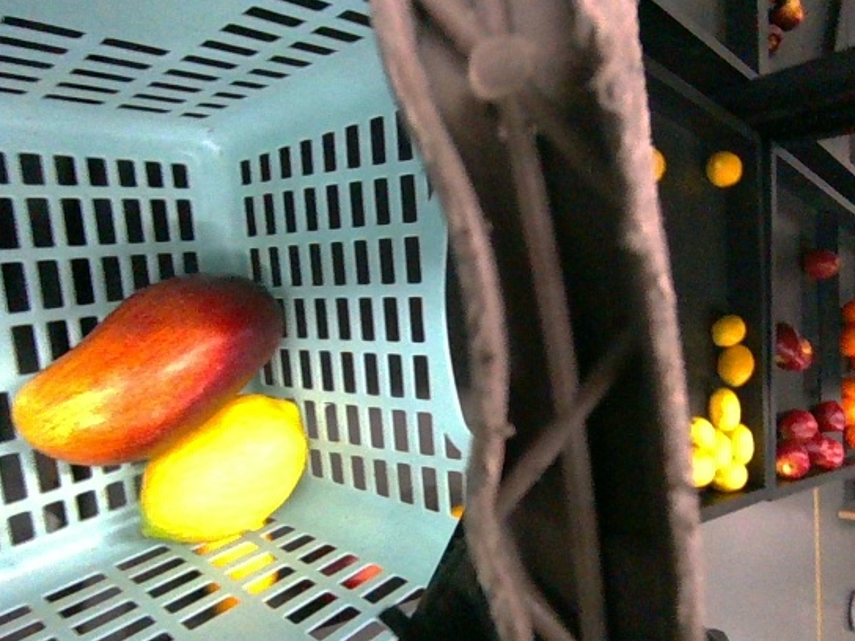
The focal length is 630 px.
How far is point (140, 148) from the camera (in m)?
0.301
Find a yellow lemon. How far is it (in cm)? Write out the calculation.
Pixel: (225, 467)
Opposite edges: (150, 534), (301, 422)
Apparent span = sqrt((301 - 150)**2 + (534 - 422)**2) = 188 px
Actual span ~ 8.9 cm
Distance from the camera = focal length * actual span / apparent span = 630 * 8.9 / 188 = 29.8 cm
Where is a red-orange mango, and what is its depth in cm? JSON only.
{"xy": [148, 366], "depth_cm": 25.1}
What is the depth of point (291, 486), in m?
0.324
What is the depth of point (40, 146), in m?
0.269
